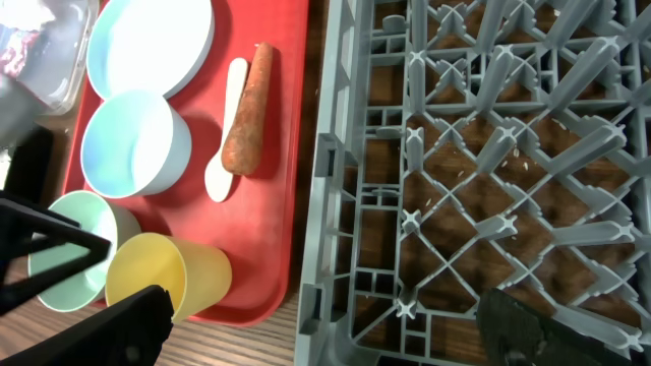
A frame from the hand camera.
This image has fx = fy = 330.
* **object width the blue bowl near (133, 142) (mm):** 117
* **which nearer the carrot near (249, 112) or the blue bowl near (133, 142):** carrot
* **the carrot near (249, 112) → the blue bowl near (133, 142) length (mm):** 166
